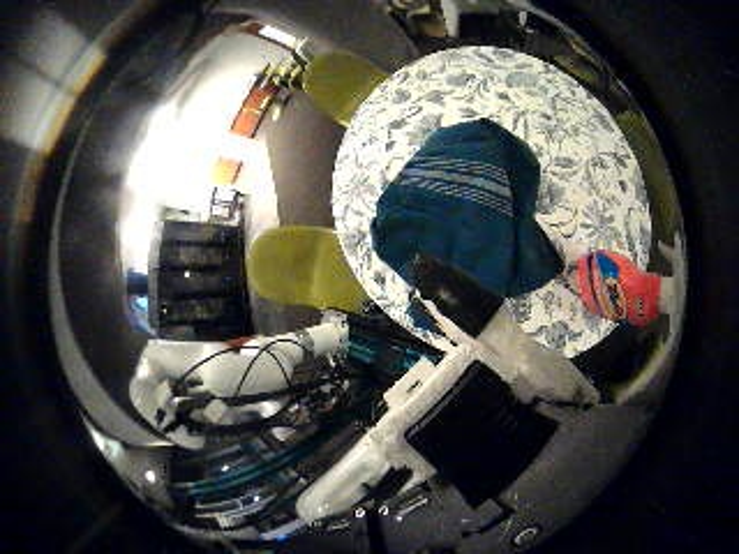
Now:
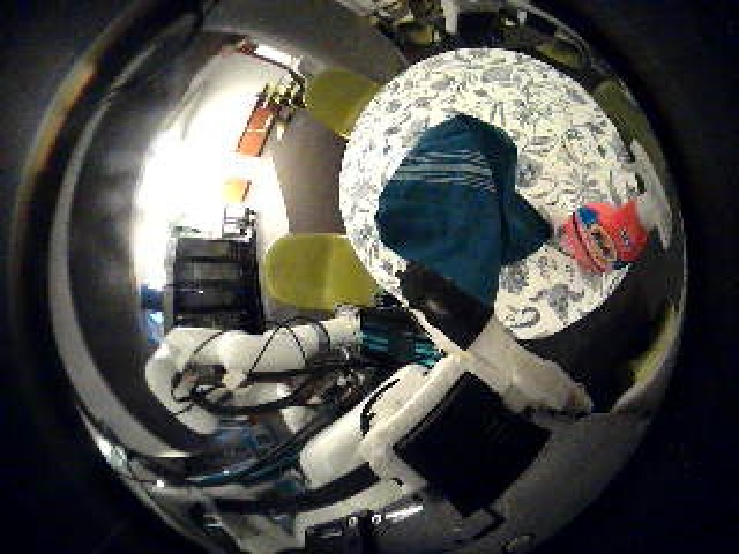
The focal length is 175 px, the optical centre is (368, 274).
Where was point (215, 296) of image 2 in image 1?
[201, 281]
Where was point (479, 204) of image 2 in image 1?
[493, 226]
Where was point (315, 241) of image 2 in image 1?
[304, 236]
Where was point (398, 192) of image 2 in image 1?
[400, 198]
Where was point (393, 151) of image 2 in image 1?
[398, 148]
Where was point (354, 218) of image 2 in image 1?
[346, 219]
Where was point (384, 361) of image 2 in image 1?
[370, 371]
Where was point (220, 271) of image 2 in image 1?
[206, 255]
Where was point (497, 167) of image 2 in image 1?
[517, 186]
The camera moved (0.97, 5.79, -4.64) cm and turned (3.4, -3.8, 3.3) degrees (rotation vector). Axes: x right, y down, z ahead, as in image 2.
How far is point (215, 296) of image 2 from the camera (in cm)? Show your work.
Match in image 1: (201, 281)
Lens distortion: too large to triangulate
Depth: about 304.5 cm
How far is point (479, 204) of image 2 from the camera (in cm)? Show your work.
Match in image 1: (493, 226)
Lens distortion: too large to triangulate
Depth: about 29.7 cm
